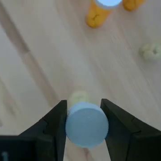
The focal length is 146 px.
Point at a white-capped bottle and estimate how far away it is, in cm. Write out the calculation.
Location: (87, 124)
Edges: (85, 147), (89, 102)
Size in the image = √((89 - 85)² + (147 - 102)²) = 45 px
Actual size ≈ 2.6 cm
Distance from the camera = focal length · actual size / size in the image = 146 · 2.6 / 45 = 8.4 cm
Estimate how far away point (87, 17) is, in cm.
17.7
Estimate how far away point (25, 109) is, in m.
0.229
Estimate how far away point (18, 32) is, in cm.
22.6
